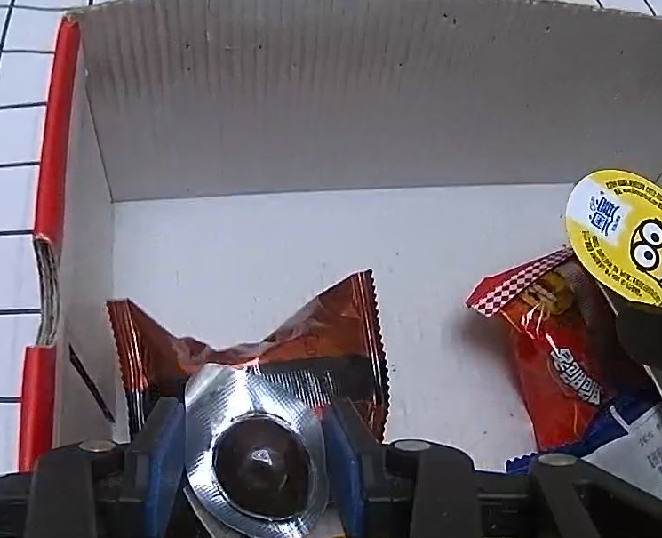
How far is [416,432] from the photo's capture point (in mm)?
245

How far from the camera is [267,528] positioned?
145 mm

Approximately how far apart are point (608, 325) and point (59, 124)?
0.629 ft

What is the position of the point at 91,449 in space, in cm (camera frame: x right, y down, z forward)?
(-3.8, 2.9, 10.0)

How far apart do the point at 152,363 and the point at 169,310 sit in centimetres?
5.7

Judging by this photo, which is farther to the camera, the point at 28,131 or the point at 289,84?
the point at 28,131

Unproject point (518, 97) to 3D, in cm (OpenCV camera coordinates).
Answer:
(7.6, -6.8, 25.4)

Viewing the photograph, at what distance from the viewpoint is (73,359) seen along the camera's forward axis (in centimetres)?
16.4

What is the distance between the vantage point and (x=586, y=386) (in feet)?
0.721

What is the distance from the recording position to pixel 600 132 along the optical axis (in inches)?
10.93

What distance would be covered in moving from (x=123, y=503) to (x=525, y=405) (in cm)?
19.5

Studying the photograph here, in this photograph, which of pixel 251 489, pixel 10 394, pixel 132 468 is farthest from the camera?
pixel 10 394

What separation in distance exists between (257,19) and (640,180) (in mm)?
138

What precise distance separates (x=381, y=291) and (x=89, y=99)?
0.136 meters

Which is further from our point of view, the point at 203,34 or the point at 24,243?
the point at 24,243

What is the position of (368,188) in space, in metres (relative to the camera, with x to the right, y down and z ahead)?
(0.017, -0.035, 0.292)

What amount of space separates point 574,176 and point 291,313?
15.3 centimetres

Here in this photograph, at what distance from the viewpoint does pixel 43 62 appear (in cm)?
31.0

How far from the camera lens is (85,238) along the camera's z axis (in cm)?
19.6

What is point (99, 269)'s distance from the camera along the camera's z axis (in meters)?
0.221

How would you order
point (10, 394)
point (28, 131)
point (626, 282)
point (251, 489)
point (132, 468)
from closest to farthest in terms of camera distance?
point (132, 468)
point (251, 489)
point (626, 282)
point (10, 394)
point (28, 131)

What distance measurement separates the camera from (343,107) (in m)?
0.247

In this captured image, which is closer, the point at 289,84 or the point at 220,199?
the point at 289,84
